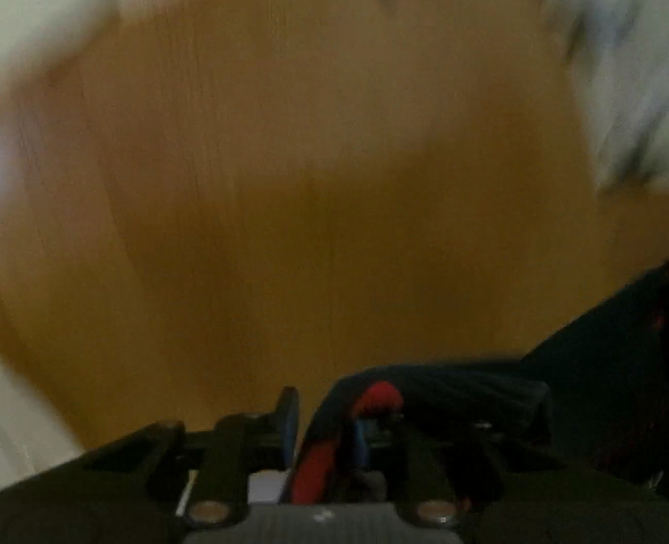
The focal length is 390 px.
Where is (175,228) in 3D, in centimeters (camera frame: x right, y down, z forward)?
(-14.6, -4.2, 33.8)

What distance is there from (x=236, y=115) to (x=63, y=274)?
23.4cm

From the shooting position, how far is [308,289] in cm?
38.5

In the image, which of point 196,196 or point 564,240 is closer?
point 196,196

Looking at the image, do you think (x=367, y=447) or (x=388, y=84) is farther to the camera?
(x=388, y=84)

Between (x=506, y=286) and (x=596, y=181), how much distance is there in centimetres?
18.1

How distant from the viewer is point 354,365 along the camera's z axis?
16.65 inches

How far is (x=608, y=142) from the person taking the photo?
1.253 ft

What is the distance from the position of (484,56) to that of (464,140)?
0.330ft

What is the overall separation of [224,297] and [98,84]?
0.822ft

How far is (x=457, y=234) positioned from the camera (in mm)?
391

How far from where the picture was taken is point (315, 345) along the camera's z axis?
1.337 ft

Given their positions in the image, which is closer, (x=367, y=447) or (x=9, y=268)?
(x=367, y=447)

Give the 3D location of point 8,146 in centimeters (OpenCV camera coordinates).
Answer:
(-33.5, -14.1, 28.0)

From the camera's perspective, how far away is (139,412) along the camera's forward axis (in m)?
0.40

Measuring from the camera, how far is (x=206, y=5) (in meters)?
0.29

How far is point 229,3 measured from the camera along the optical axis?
290mm

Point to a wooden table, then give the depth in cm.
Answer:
[262, 210], 35.0 cm
